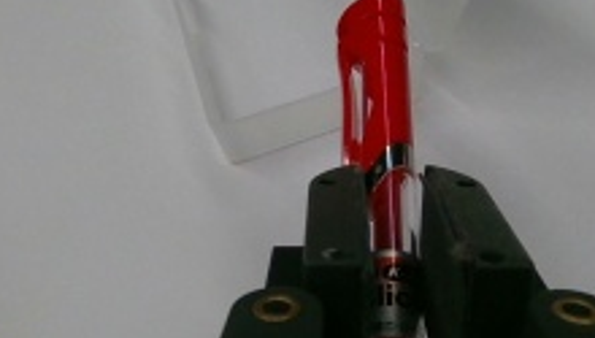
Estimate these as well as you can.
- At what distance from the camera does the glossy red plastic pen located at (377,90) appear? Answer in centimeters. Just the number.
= 11.6
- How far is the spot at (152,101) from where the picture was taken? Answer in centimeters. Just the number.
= 22.2
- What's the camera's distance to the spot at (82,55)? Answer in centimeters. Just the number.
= 24.4
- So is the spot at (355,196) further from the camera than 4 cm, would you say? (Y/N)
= Y.
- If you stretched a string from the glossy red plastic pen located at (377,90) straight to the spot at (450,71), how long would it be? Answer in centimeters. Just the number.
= 10.0
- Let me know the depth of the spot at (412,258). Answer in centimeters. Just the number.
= 9.6
